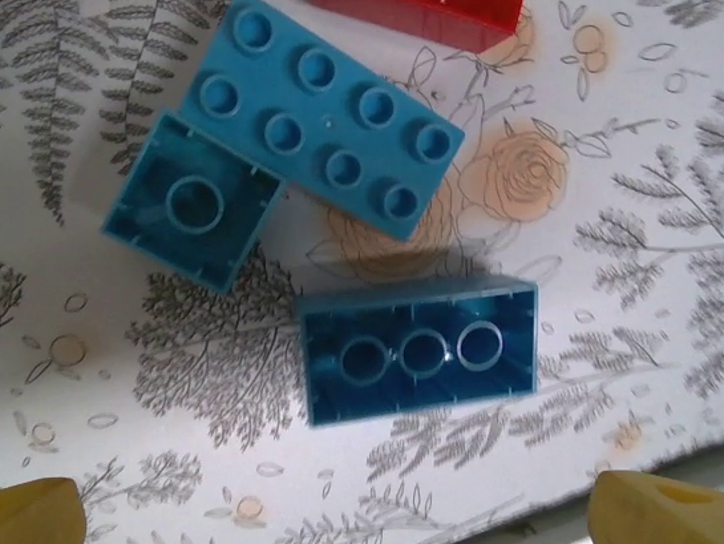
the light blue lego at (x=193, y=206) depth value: 4.8 inches
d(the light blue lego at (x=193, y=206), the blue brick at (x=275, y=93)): 1.3 inches
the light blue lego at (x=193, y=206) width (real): 1.2 inches
